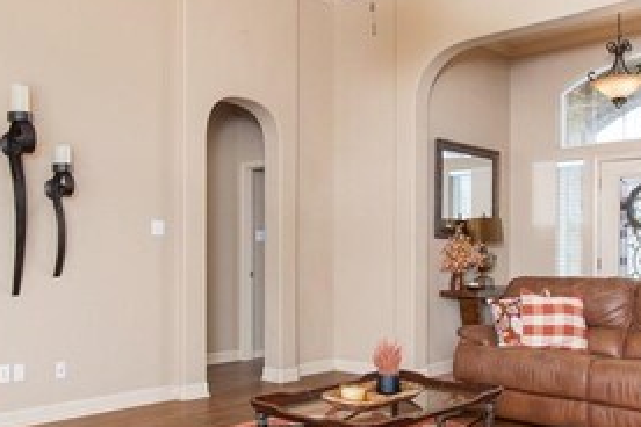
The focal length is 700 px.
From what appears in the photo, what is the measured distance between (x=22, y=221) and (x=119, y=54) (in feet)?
4.67

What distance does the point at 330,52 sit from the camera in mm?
6570

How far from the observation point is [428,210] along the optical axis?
6.19m

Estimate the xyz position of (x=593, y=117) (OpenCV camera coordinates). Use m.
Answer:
(2.76, -0.99, 7.34)

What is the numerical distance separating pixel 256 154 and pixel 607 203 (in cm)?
352

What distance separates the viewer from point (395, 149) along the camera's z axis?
20.0 feet

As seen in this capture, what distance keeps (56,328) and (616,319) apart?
3.73 m

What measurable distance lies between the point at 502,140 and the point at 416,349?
2.77m

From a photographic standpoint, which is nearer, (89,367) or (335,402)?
(335,402)

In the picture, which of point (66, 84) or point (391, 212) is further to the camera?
point (391, 212)

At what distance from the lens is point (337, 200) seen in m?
6.53

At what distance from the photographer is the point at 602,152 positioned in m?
7.21

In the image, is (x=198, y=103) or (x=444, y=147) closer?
(x=198, y=103)

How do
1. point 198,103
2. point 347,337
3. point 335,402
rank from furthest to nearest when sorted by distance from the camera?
point 347,337 → point 198,103 → point 335,402

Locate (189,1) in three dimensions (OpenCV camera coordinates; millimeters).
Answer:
(-1008, -1624, 5219)

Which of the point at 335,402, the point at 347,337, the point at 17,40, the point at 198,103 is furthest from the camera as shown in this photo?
the point at 347,337

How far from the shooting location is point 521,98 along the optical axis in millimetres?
7750

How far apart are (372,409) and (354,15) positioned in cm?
432

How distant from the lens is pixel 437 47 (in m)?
5.71

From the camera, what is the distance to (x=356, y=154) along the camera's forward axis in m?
6.40

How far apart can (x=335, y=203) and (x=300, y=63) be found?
1.32 meters

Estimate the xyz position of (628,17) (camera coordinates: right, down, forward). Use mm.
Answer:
(2872, -1856, 6767)

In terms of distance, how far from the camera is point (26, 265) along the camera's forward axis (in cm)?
431
